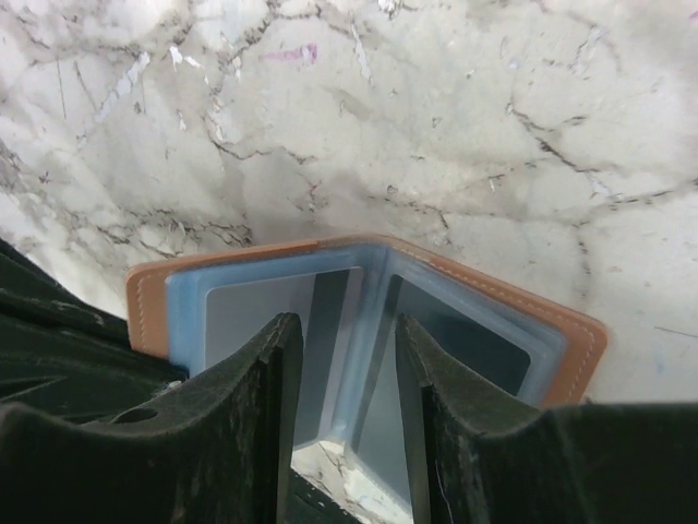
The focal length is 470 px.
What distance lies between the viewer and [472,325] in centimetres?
14.6

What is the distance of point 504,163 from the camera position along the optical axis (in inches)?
5.35

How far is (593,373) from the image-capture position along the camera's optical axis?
138 millimetres

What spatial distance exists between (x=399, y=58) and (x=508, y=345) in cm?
9.3

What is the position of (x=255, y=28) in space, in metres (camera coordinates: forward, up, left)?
(0.170, 0.083, 0.033)

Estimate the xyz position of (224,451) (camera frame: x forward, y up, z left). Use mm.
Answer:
(74, -30, 19)

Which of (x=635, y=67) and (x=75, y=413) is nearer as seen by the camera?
(x=635, y=67)

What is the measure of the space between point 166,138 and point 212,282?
0.11m

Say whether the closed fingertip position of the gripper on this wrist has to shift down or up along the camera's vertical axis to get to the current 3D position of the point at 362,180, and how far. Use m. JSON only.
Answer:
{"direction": "up", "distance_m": 0.048}

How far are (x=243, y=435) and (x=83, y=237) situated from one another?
252mm

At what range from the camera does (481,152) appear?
0.14m

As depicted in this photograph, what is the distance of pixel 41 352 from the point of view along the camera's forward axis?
0.13m

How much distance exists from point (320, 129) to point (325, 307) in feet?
0.21

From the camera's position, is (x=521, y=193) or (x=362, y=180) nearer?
(x=521, y=193)

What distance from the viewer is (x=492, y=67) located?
0.13 m

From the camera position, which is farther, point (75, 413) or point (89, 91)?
point (89, 91)

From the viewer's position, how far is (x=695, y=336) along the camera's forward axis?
12.2cm

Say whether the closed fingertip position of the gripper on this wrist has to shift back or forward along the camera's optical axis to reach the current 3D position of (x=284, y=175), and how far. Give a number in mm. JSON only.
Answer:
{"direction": "forward", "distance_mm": 35}

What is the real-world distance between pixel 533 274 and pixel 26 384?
15.2 cm

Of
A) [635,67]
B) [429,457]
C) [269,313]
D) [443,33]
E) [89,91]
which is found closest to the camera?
[429,457]

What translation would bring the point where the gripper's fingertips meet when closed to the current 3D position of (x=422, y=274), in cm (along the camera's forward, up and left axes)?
(0.8, 1.6, -2.5)

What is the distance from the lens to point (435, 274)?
155 millimetres

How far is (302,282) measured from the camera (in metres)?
0.16

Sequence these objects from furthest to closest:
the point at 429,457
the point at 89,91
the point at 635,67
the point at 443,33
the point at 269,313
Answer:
the point at 89,91 > the point at 269,313 > the point at 443,33 > the point at 635,67 > the point at 429,457

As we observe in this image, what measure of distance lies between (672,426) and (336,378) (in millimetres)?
161

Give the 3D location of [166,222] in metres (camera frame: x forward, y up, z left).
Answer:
(0.237, 0.020, 0.090)

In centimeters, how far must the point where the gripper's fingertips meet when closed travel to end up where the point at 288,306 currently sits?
2.2
